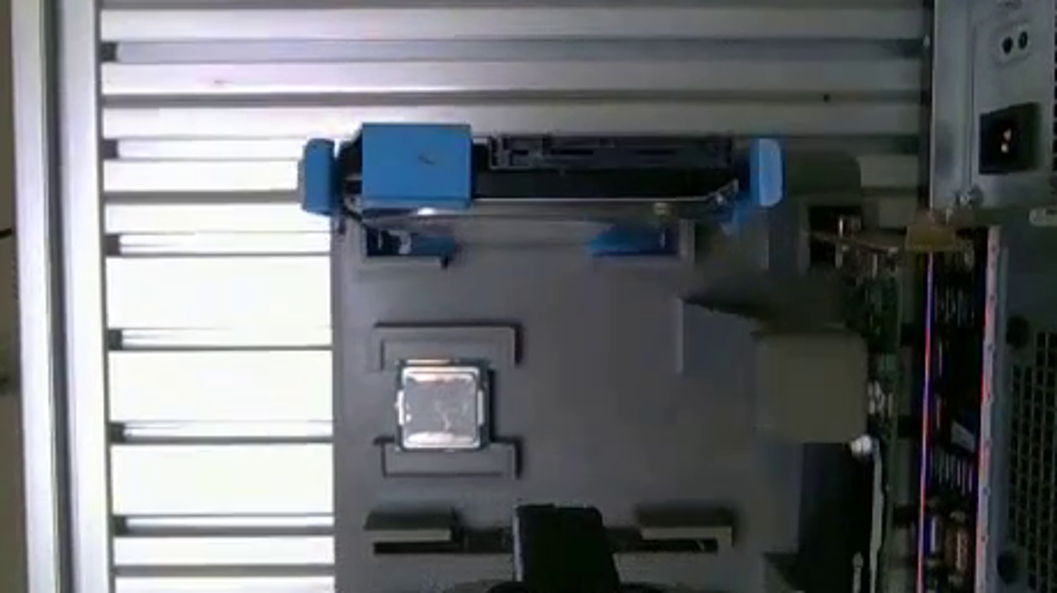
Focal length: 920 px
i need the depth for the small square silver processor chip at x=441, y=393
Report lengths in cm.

36.0 cm

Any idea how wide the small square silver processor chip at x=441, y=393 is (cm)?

3.5 cm

